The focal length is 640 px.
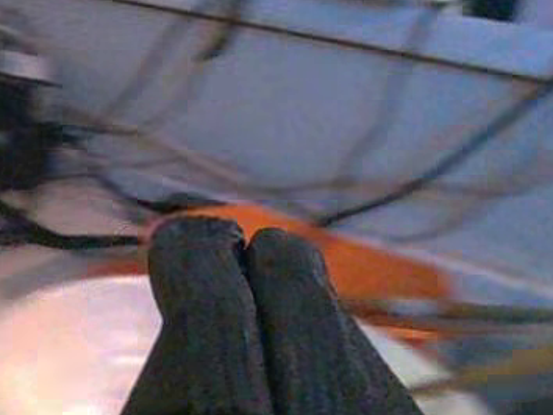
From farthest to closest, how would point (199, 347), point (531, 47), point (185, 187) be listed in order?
point (185, 187) > point (531, 47) > point (199, 347)

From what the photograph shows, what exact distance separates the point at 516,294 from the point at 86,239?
0.36m

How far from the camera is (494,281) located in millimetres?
559

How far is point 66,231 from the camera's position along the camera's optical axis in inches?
19.09

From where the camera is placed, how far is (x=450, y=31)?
1.723ft

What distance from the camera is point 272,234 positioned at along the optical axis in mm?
100

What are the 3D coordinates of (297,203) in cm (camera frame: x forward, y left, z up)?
(58.1, -1.8, 0.3)

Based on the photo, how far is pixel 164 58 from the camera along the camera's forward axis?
596mm

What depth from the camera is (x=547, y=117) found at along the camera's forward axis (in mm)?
516

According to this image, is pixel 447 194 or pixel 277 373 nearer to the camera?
pixel 277 373

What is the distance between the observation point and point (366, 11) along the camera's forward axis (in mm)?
539

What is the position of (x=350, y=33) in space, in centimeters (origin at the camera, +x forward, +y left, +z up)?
(54.5, -6.1, 14.7)

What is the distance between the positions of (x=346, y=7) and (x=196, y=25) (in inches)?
5.47

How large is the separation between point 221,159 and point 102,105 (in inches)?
5.49

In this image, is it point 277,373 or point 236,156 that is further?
point 236,156

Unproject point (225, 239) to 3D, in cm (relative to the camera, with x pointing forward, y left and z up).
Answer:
(9.4, 0.8, -0.5)

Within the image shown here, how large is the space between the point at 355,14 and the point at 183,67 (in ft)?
0.54

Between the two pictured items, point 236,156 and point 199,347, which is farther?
point 236,156

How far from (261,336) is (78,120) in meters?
0.60

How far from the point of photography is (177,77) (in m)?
0.60

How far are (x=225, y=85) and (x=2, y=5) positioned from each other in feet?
0.90

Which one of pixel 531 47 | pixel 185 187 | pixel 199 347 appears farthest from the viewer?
pixel 185 187

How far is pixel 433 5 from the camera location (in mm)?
533
